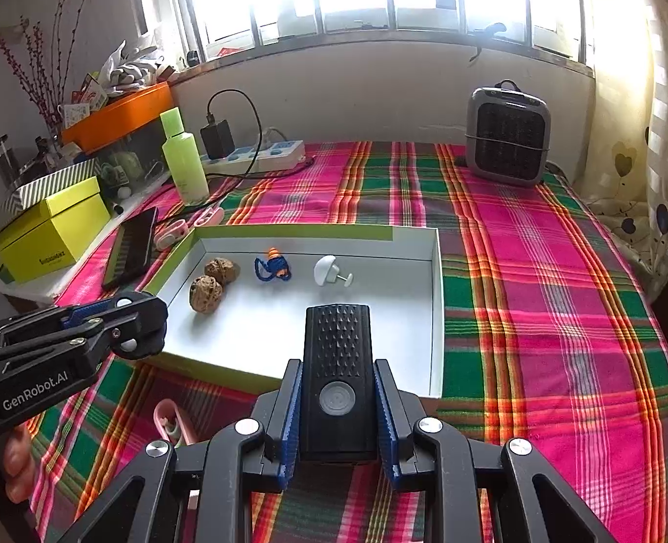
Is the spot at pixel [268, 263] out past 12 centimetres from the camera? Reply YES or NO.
YES
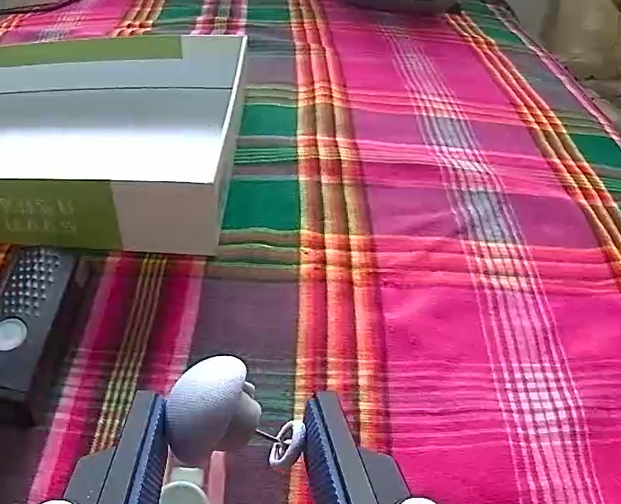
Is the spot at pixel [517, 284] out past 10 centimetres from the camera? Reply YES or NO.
YES
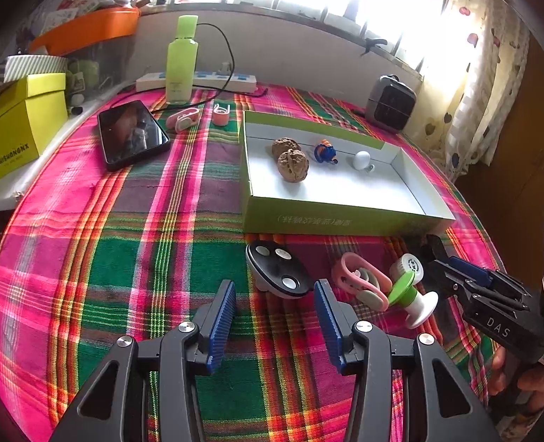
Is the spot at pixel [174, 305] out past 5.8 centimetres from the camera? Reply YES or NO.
YES
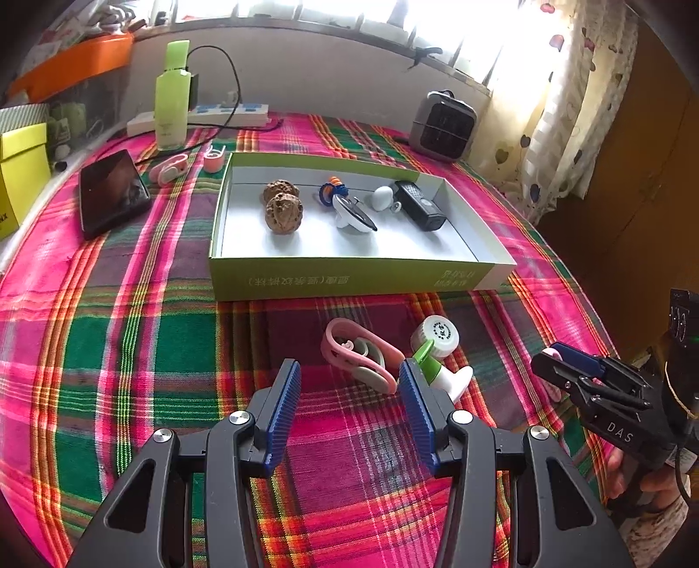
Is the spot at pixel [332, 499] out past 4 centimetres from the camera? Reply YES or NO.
YES
